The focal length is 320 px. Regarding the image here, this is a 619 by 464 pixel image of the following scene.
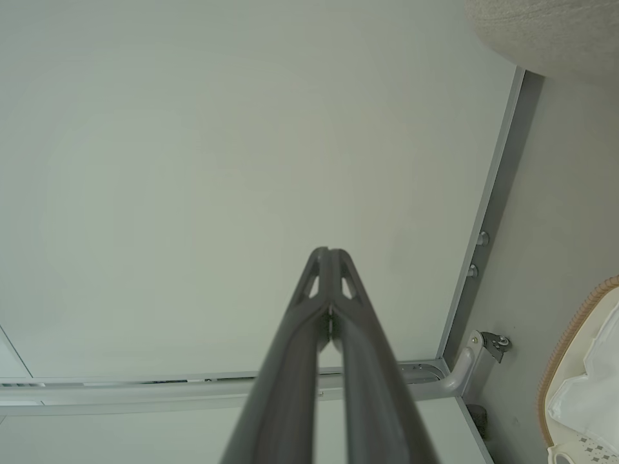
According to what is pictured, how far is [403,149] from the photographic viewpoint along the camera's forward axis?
626 mm

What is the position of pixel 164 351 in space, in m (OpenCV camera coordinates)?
(-0.382, 0.316, 0.839)

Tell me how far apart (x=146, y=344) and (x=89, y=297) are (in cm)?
18.5

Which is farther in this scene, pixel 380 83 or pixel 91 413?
pixel 91 413

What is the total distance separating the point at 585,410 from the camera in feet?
1.30

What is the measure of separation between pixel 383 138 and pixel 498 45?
0.33 m

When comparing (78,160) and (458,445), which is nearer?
(78,160)

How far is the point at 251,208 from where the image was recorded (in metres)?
0.67

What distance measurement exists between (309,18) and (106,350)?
0.91m

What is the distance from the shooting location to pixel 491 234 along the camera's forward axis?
30.20 inches

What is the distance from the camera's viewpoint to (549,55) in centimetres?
23.6

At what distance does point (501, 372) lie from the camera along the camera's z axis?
28.69 inches

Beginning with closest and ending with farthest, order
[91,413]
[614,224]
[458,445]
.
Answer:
[614,224] → [458,445] → [91,413]

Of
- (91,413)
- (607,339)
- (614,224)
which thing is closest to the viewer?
(607,339)

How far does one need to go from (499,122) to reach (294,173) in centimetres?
42.0

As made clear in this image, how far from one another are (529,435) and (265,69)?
905 mm

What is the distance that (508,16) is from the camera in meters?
0.24

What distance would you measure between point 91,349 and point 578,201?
1132mm

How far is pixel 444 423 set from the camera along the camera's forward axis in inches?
28.61

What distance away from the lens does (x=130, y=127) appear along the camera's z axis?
0.58m

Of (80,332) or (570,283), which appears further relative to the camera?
(80,332)

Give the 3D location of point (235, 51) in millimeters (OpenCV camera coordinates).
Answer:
(-126, -308, 535)

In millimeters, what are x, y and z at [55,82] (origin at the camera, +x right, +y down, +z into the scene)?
(-436, -257, 536)
